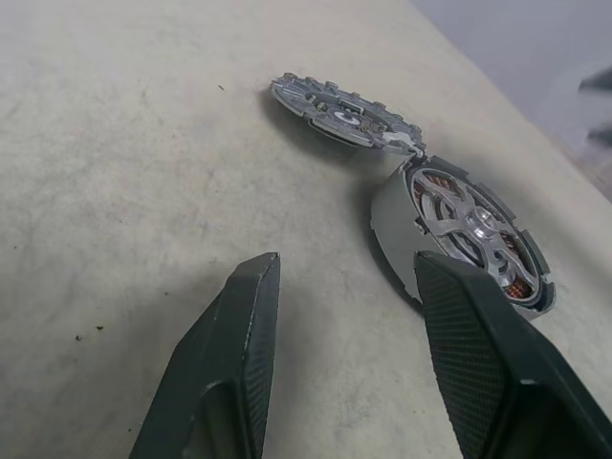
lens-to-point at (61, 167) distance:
10.7 cm
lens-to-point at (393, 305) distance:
14.4 cm
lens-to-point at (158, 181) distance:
12.1 cm
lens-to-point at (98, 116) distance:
12.4 cm
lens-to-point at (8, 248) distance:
8.8 cm
